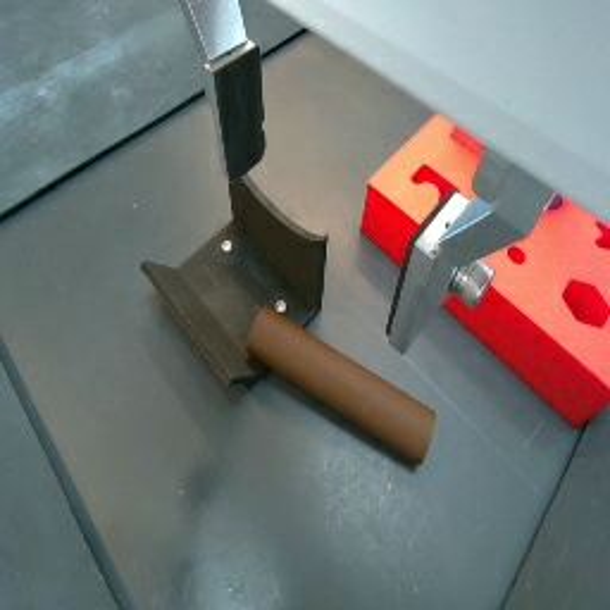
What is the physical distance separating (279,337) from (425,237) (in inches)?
7.85

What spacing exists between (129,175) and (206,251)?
13.6 centimetres

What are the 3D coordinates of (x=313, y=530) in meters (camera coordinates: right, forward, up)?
(0.011, 0.264, -0.121)

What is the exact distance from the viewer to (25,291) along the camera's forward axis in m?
0.348

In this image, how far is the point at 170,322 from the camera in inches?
13.26

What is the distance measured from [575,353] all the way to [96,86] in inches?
20.06

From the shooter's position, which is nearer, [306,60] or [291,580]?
[291,580]

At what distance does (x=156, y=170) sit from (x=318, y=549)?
0.344 m

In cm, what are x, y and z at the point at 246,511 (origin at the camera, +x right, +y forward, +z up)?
(-3.7, 26.9, -11.3)

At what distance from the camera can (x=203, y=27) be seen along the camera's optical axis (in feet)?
0.403

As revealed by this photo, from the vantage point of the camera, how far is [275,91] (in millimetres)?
496

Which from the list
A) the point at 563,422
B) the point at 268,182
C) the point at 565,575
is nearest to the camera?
the point at 565,575

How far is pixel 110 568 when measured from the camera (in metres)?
0.252

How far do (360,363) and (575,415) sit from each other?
0.171 meters

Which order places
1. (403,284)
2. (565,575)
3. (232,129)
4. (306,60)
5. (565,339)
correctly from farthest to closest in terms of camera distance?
(306,60) → (565,339) → (565,575) → (232,129) → (403,284)

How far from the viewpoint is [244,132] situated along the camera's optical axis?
0.144 metres

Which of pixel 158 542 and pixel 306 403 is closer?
pixel 158 542

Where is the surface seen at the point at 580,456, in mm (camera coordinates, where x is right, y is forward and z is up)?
(214, 279, -86)

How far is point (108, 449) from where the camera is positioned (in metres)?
0.287

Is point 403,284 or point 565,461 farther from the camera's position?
point 565,461

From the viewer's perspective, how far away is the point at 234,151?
0.146 meters

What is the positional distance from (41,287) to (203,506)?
0.752 feet

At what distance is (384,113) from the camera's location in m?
0.479
